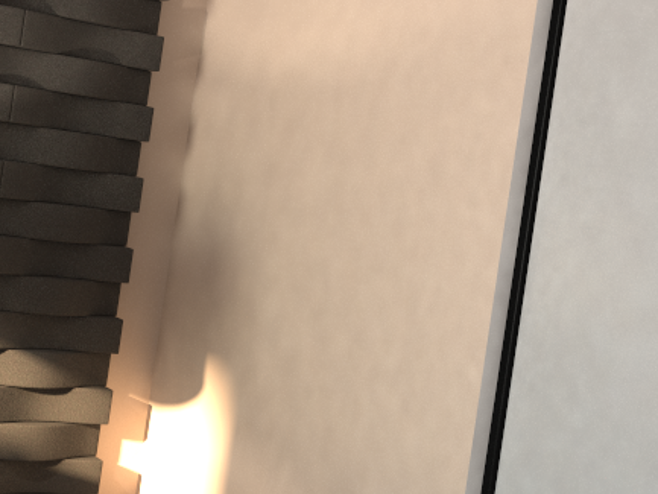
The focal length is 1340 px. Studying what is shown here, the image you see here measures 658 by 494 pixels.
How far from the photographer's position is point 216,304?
3687mm

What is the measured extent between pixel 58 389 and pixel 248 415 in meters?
0.60

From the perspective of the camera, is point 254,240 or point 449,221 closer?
point 449,221

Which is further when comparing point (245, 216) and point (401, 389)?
point (245, 216)

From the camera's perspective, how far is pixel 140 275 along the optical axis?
3911mm

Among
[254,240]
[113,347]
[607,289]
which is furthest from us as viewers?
[113,347]

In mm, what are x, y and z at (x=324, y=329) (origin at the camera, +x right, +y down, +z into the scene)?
(-9, 195, 3224)

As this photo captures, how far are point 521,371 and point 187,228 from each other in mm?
1454

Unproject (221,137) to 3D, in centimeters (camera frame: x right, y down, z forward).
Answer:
(-30, -31, 375)

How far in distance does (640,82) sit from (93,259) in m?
1.80

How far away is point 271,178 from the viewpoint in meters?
3.50

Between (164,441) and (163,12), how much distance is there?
4.00 ft

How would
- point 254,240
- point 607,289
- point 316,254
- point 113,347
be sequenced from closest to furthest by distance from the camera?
point 607,289 < point 316,254 < point 254,240 < point 113,347

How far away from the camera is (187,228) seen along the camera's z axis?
153 inches

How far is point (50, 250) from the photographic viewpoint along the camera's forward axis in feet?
12.1

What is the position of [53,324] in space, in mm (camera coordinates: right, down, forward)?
(-747, 209, 3729)

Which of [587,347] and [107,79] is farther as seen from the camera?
[107,79]

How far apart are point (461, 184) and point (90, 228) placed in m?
1.29

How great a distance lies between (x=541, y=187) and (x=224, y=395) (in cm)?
127

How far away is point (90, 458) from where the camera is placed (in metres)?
3.83

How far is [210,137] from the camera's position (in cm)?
381

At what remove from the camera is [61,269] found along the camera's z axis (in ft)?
12.2

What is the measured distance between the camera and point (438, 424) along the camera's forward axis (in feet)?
9.26
